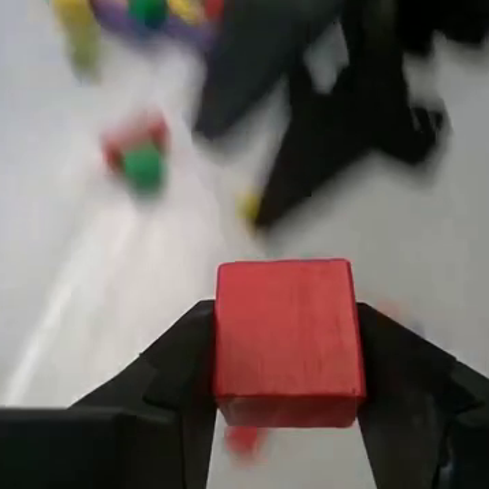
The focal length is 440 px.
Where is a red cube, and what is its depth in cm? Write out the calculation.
Position in the image: (288, 359)
Edges: (289, 261), (289, 426)
Size in the image = 426 - 261 = 165 px
Actual size: about 3.5 cm
Depth = focal length * actual size / size in the image = 440 * 3.5 / 165 = 9.3 cm
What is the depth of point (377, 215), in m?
0.44
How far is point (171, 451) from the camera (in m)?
0.06
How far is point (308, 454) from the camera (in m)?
0.33
